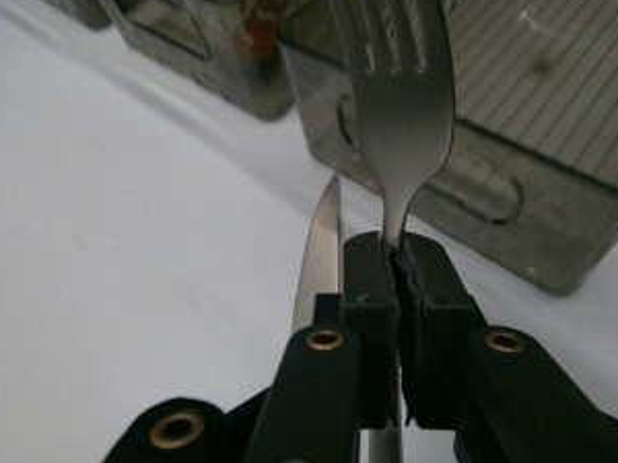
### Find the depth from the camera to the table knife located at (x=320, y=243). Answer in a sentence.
The table knife located at (x=320, y=243) has a depth from the camera of 21.6 cm.

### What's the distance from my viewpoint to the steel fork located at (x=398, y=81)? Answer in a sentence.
The steel fork located at (x=398, y=81) has a depth from the camera of 9.4 cm.

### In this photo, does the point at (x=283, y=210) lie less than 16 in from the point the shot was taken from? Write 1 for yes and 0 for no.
1

